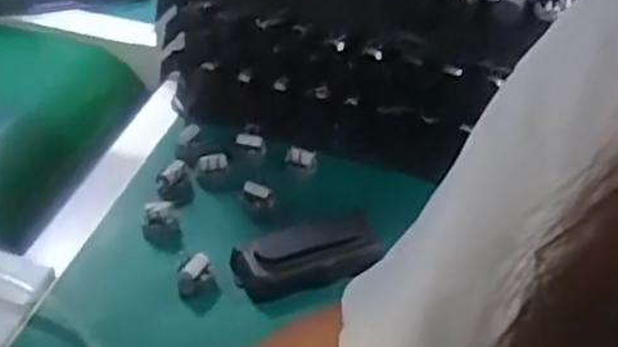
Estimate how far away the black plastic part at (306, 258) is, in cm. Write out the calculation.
Edges: (234, 276), (376, 236)
Actual span ≈ 10.9 cm
Apparent span = √((376 - 234)² + (276 - 236)²) = 148 px
Focal length ≈ 790 px
Distance = focal length · actual span / apparent span = 790 · 10.9 / 148 = 58.2 cm
